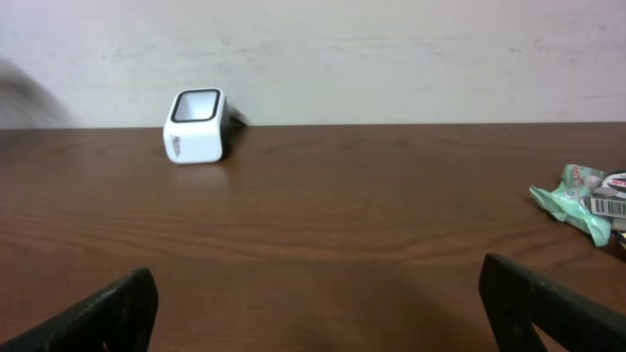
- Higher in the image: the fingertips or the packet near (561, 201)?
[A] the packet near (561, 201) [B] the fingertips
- [A]
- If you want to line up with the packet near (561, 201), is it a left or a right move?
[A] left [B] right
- [B]
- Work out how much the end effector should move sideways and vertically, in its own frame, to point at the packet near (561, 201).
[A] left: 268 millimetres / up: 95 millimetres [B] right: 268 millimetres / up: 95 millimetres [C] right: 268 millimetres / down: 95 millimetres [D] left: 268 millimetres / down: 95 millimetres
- [C]
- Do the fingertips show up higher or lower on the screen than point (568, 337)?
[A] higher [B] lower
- [A]
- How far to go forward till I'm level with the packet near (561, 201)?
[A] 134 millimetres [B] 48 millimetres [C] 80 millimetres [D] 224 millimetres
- [D]
